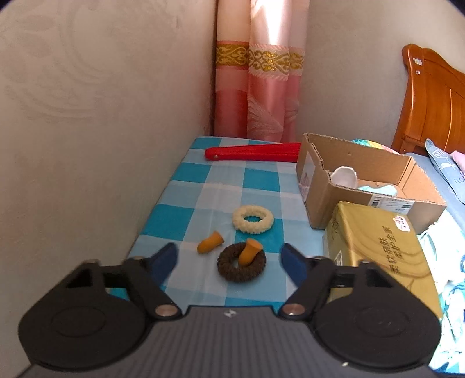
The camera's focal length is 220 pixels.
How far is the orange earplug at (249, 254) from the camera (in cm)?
20.5
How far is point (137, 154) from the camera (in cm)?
21.3
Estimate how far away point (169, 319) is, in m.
0.056
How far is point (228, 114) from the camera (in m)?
0.558
